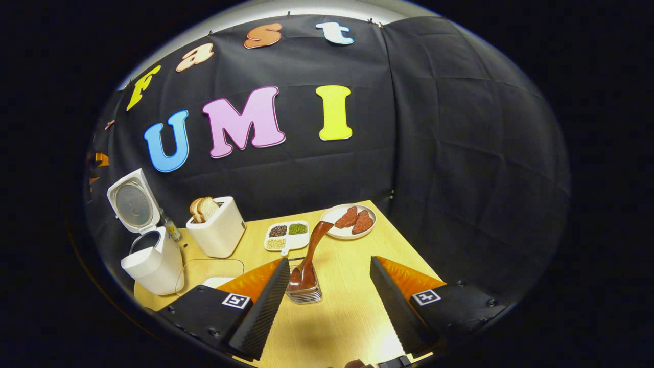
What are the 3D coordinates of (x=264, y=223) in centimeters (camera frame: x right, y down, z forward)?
(-25.9, 16.6, 63.3)

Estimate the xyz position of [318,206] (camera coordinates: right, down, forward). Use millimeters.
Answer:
(-43, 103, 833)

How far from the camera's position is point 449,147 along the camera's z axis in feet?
1.832

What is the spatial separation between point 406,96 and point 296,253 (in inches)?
37.03

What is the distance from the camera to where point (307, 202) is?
0.807 metres

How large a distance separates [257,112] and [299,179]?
0.393 metres

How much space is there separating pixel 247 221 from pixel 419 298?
84.0 centimetres

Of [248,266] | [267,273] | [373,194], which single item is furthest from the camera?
[373,194]

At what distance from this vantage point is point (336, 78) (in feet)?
1.967

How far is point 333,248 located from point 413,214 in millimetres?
598

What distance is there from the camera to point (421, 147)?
0.698 metres

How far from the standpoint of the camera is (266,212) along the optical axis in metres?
0.767

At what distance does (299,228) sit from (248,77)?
0.757 meters

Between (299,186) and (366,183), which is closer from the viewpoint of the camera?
(299,186)

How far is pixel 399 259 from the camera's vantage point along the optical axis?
37.6 centimetres

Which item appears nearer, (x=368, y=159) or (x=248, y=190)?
(x=248, y=190)

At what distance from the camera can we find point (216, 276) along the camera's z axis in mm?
347

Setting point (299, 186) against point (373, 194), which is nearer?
point (299, 186)

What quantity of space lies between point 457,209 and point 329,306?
696 millimetres

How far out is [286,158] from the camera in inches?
27.42

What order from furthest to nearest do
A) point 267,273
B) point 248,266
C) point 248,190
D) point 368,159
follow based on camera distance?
point 368,159
point 248,190
point 248,266
point 267,273

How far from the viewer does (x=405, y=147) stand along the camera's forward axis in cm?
77.4

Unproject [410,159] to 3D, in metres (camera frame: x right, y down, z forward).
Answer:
(0.442, -0.175, 0.780)
